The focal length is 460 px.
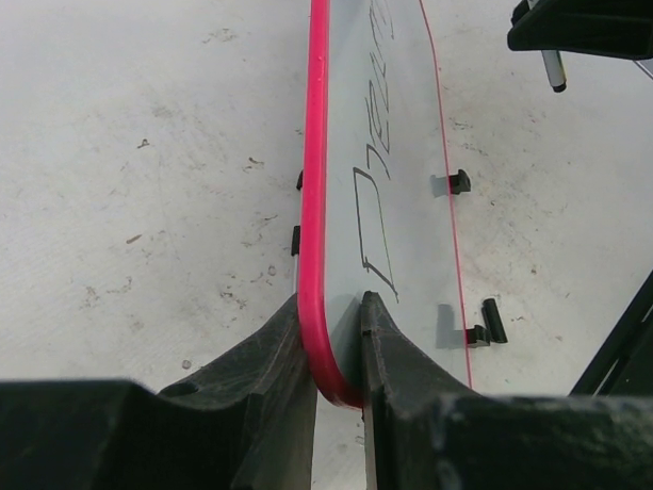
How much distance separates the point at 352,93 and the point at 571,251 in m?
0.40

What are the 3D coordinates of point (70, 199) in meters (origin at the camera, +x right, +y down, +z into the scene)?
(-0.202, -0.036, 0.375)

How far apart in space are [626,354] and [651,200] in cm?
21.7

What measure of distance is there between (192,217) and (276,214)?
0.07 metres

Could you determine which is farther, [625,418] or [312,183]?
[312,183]

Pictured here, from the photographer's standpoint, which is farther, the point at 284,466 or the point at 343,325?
the point at 343,325

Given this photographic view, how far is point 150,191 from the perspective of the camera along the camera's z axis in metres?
0.40

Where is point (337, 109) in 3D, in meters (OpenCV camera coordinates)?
(0.004, -0.044, 0.149)

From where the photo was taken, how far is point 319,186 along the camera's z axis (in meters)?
0.13

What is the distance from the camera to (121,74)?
43.7 cm

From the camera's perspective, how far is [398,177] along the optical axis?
0.22 m

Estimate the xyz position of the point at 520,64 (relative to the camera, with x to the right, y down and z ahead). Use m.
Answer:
(0.254, -0.236, 0.588)

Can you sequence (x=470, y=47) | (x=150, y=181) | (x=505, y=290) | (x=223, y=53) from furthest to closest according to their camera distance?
1. (x=470, y=47)
2. (x=223, y=53)
3. (x=505, y=290)
4. (x=150, y=181)

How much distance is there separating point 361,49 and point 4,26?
40.1 cm

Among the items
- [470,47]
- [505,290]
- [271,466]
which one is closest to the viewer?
[271,466]

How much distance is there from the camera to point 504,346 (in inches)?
16.18

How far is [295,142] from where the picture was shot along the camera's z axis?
1.477ft

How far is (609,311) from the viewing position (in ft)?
1.50

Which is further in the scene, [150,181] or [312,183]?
[150,181]

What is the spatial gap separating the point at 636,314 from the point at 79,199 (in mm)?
544

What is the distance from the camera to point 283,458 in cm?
7.8

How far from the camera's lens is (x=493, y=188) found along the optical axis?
487 mm

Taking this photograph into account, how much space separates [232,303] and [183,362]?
57 millimetres
